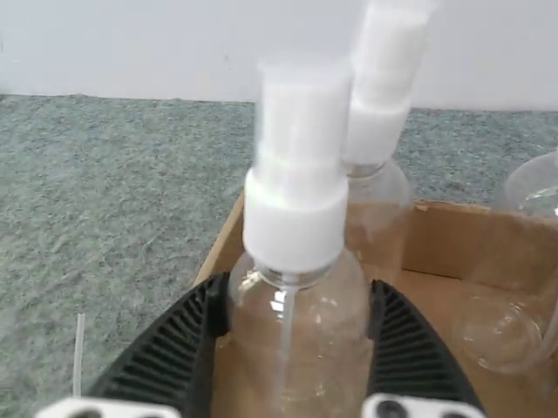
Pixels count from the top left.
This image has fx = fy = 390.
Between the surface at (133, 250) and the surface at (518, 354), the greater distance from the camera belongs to the surface at (133, 250).
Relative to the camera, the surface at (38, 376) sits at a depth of 196 millimeters.
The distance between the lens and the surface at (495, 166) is 286 millimeters.
